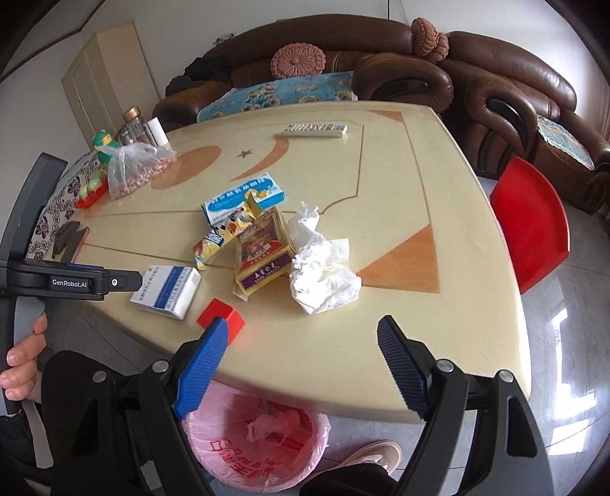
Prompt: What distance is pixel [172, 123] from the camera at?
(a) 1251 mm
(b) 2047 mm
Response: a

Prompt: Where along the depth axis is pixel [200, 233], counting from the camera?
(a) 2950 mm
(b) 682 mm
(c) 328 mm
(d) 1418 mm
Response: c

Prompt: Find the depth of pixel [212, 111].
(a) 207 mm
(b) 648 mm
(c) 366 mm
(d) 1146 mm
Response: d

Prompt: I want to know how far pixel [211, 200] is from the camera.
(a) 64 mm
(b) 110 mm
(c) 331 mm
(d) 191 mm
Response: c

Prompt: From this vantage point, how far off is pixel [472, 363]?
(a) 40 mm
(b) 158 mm
(c) 80 mm
(d) 20 mm
Response: b

Prompt: What's the depth of pixel [429, 200] in this frame?
(a) 498 mm
(b) 100 mm
(c) 292 mm
(d) 171 mm
Response: c

Prompt: Give me the range from the camera to pixel [298, 291].
(a) 348 mm
(b) 196 mm
Response: b

